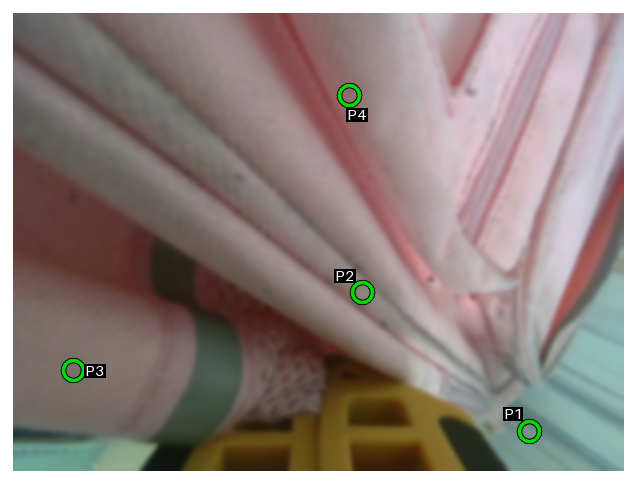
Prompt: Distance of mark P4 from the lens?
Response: roughly 9.4cm

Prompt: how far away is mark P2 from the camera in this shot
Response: roughly 11.1cm

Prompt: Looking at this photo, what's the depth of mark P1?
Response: roughly 63.2cm

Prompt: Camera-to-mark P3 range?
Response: roughly 6.2cm

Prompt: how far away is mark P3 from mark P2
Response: roughly 7.3cm

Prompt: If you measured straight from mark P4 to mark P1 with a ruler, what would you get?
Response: roughly 73.9cm

